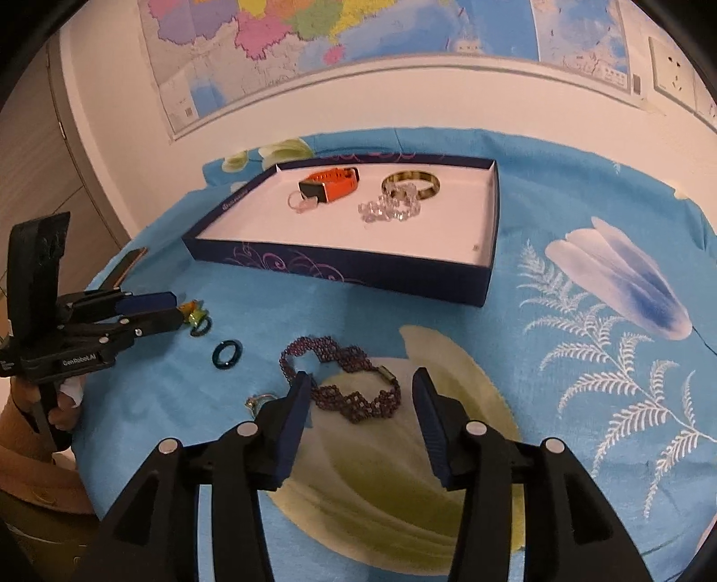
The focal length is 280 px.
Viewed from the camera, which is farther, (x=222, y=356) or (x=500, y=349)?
(x=222, y=356)

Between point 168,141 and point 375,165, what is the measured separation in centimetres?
64.1

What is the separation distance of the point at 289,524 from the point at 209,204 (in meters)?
0.458

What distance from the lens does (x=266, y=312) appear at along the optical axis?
0.618 ft

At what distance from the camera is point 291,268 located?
0.205 m

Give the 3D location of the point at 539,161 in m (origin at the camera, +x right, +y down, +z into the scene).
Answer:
(0.227, -0.188, 0.256)

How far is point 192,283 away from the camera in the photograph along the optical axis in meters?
0.238

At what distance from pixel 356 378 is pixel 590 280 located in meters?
0.180

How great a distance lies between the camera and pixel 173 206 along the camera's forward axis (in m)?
0.463

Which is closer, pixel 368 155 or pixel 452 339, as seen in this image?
pixel 452 339

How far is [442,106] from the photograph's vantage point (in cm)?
28.1

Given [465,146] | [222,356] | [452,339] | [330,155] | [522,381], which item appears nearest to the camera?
[522,381]

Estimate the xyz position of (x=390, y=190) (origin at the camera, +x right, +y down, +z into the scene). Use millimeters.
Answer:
(29, -116, 251)

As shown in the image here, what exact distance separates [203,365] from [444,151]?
0.359 meters

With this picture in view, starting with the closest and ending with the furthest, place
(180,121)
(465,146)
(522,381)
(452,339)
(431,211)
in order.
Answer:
(522,381)
(452,339)
(431,211)
(465,146)
(180,121)

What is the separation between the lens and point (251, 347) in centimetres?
17.0

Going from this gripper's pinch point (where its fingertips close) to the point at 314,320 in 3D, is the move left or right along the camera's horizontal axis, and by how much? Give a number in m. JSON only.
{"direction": "left", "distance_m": 0.030}

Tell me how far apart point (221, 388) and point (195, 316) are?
7.6cm

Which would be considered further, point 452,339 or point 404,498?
point 452,339

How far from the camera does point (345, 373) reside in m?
0.146

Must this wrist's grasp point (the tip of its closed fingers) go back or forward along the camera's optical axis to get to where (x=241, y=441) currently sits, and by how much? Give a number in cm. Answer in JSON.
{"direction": "back", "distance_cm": 6.1}

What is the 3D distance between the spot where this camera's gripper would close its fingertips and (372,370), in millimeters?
16

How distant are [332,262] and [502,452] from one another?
15.0 cm

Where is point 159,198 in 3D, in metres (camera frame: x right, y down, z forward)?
(-0.708, -0.391, 0.721)

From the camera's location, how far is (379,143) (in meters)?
0.339

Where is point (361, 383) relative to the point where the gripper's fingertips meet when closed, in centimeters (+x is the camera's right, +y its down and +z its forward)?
(0.0, 0.2, 1.1)

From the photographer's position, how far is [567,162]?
0.237 m
